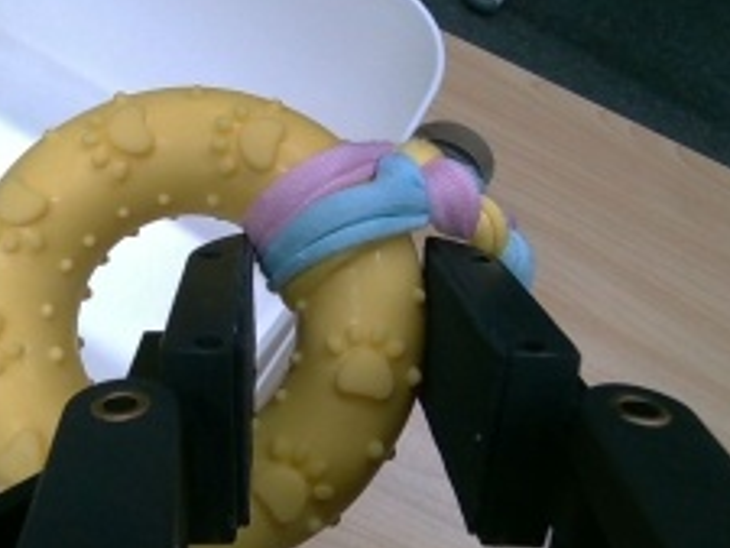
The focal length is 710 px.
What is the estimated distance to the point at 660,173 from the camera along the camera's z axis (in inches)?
16.34

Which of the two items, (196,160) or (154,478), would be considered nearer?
(154,478)

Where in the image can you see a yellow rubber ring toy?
(147, 286)

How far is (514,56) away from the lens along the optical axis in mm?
1296

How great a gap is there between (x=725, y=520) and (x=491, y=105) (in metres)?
0.37

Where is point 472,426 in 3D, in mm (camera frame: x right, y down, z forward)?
(12, 17, 81)

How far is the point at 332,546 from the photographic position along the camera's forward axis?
11.41 inches

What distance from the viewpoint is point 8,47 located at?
0.35 meters

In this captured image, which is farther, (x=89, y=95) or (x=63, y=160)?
(x=89, y=95)

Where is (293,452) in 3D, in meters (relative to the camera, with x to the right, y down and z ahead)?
(-0.010, 0.023, 0.092)

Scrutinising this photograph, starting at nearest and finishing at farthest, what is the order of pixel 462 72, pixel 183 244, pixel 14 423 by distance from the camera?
pixel 14 423 < pixel 183 244 < pixel 462 72

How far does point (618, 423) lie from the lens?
0.233 ft

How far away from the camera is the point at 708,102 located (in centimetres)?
134.2

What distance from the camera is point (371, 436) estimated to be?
93 mm

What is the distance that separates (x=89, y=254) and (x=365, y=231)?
0.132ft

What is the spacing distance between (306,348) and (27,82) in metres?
0.32

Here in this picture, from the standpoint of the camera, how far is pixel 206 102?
0.10 metres

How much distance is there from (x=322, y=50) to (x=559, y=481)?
0.711 ft
